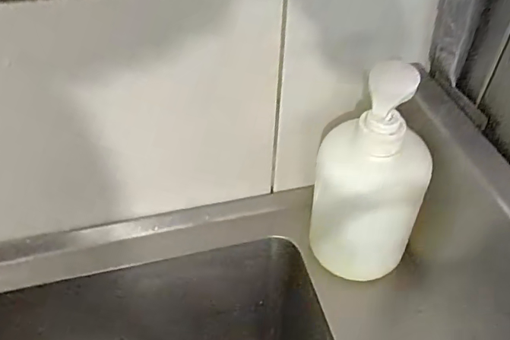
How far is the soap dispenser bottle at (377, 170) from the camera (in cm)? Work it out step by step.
Edge pixels: (409, 62), (338, 276)
Physical span: about 18.4 cm
Span in pixels = sqrt((409 - 338)^2 + (276 - 62)^2) = 225 px
Focal length: about 480 px
Distance from the camera = focal length * physical span / span in pixels = 480 * 18.4 / 225 = 39.3 cm
